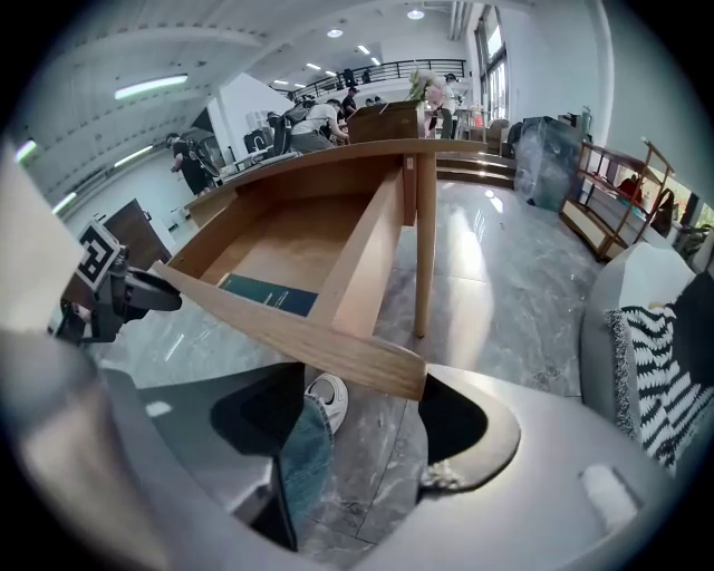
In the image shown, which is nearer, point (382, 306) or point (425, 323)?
point (425, 323)

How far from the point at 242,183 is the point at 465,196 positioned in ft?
5.066

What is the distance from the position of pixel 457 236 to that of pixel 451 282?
35.2 cm

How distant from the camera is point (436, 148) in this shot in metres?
0.151

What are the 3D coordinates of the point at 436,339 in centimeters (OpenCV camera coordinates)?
(21.5, 15.9, 43.6)

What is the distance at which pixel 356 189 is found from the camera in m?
0.300

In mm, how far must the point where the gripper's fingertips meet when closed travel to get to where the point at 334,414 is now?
312

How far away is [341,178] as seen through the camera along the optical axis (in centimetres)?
29.0

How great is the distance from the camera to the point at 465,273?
1.935 ft

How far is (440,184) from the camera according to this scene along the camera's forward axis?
1481mm

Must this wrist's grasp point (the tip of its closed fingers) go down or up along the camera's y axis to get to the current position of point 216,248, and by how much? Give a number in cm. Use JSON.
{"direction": "up", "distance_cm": 12.1}

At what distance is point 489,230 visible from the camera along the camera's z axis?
2.585ft

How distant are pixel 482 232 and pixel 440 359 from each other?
0.765 metres

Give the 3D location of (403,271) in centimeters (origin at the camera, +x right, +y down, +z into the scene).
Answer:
(17.0, -4.5, 64.7)

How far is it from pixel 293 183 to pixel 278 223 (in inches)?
4.13

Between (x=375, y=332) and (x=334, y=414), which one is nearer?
(x=334, y=414)

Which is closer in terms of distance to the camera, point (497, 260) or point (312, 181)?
point (312, 181)

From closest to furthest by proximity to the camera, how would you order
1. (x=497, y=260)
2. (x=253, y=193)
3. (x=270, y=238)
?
(x=270, y=238), (x=253, y=193), (x=497, y=260)

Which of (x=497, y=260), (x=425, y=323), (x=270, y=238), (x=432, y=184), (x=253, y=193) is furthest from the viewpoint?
(x=497, y=260)

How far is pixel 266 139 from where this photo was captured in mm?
2588

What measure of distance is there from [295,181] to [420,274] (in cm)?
33.3

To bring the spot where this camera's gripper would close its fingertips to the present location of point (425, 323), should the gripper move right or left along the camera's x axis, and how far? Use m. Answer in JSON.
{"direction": "right", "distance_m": 0.179}

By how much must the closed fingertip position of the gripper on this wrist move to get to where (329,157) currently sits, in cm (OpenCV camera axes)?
(-3.0, -20.6, 7.0)

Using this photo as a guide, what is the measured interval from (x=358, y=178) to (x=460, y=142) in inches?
7.15

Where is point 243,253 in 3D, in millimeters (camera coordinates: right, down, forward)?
(-205, -52, 261)

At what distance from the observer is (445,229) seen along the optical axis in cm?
84.1

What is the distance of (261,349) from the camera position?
0.484m
